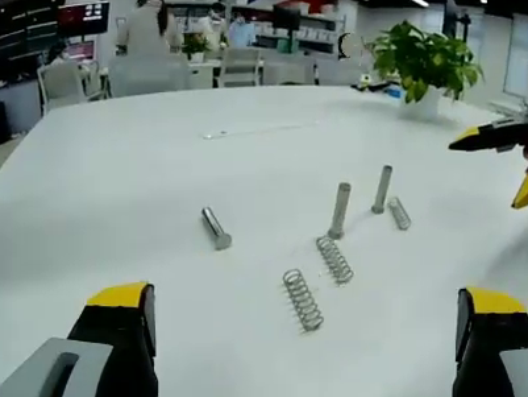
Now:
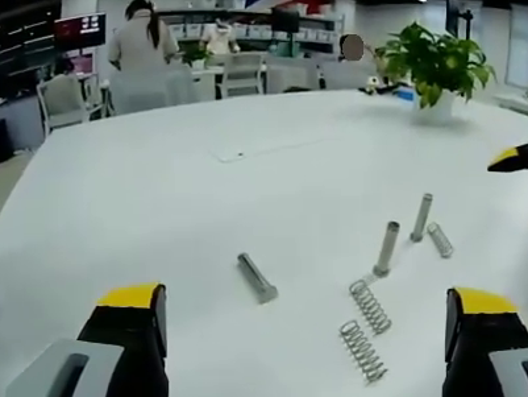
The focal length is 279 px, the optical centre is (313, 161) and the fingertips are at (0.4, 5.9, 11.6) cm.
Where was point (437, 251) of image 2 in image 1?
[395, 222]
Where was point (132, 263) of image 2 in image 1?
[109, 217]
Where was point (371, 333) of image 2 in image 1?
[332, 282]
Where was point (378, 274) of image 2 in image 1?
[332, 237]
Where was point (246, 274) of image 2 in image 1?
[207, 226]
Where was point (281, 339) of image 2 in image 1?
[228, 281]
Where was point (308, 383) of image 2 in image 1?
[246, 323]
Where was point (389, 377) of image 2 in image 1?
[326, 328]
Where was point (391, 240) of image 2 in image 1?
[343, 202]
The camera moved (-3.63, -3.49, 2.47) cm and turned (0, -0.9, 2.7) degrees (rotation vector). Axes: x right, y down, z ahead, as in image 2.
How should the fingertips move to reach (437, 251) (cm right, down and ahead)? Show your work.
Same point in image 1: (395, 222)
Lens distortion: too large to triangulate
Depth by eye: about 28.8 cm
Right of the camera: about 14.3 cm
Down from the camera: about 10.3 cm
Offset = (right, down, depth) - fingertips = (14.3, 10.3, 28.8) - (0.4, 5.9, 11.6) = (13.9, 4.4, 17.2) cm
Is that point where the fingertips would close? no
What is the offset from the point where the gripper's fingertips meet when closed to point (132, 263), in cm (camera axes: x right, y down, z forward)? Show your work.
Same point in image 1: (109, 217)
Lens distortion: too large to triangulate
Depth by eye: about 23.2 cm
Right of the camera: about -18.9 cm
Down from the camera: about 10.5 cm
Offset = (right, down, depth) - fingertips = (-18.9, 10.5, 23.2) - (0.4, 5.9, 11.6) = (-19.3, 4.6, 11.6) cm
Is that point where the fingertips would close? no
